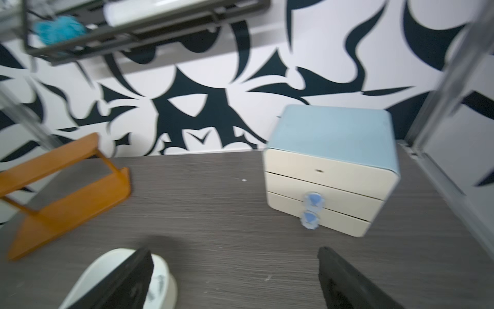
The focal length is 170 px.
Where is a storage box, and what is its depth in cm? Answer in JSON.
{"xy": [165, 270], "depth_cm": 26.8}
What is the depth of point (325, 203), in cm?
29.3
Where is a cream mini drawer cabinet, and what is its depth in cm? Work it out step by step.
Location: (331, 128)
Edge pixels: (328, 227), (334, 107)
Span in pixels = √((334 - 328)² + (227 - 107)²) = 120 px
Real span ≈ 21.0 cm
Distance from the camera = focal length × real span / span in pixels = 170 × 21.0 / 120 = 29.8 cm
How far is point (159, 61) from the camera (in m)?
0.44
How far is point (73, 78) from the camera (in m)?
0.50
